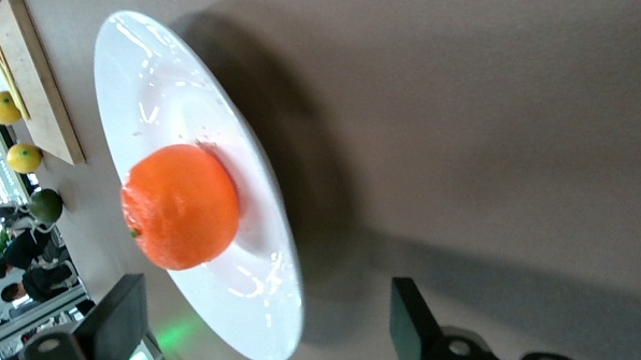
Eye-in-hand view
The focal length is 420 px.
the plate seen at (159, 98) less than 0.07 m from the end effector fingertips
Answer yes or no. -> no
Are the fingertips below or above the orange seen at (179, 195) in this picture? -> below
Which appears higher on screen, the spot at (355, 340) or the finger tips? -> the finger tips
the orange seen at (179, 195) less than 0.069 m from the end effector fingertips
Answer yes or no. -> no
